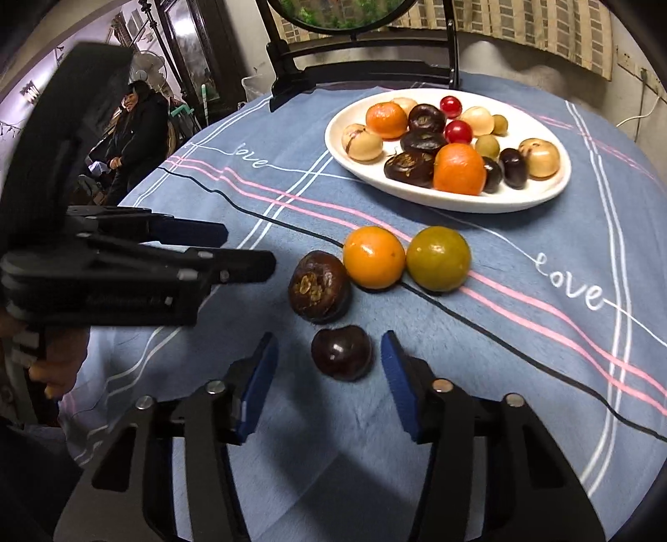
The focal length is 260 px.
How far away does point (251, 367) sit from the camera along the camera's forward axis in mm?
85

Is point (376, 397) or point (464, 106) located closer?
point (376, 397)

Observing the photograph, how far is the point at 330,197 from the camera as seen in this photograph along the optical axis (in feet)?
0.729

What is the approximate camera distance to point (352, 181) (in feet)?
0.750

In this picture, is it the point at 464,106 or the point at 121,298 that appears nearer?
the point at 121,298

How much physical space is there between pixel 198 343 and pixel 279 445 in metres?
0.096

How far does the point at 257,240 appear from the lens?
215 millimetres

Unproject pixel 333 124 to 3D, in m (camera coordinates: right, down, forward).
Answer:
(0.004, -0.160, 0.245)

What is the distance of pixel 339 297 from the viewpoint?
0.141m

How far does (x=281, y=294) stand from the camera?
17.7 cm

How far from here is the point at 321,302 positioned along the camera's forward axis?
140mm

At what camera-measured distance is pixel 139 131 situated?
1.126 metres

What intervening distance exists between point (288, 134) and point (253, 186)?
0.115m

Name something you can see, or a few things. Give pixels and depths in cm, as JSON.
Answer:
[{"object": "rough dark brown fruit", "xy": [318, 286], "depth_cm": 14.2}, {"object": "orange citrus", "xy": [374, 257], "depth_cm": 14.1}, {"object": "white oval plate", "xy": [458, 200], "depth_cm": 14.3}, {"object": "green-yellow citrus", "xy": [438, 259], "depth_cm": 13.0}, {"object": "small smooth dark fruit", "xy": [342, 352], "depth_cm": 12.0}, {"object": "person", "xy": [138, 124], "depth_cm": 110.8}]

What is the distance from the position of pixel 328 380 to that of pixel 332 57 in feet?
4.418

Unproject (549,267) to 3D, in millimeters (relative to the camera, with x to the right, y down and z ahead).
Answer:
(155, -3, 132)

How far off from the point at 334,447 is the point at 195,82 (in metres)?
1.994

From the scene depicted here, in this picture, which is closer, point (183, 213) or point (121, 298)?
point (121, 298)
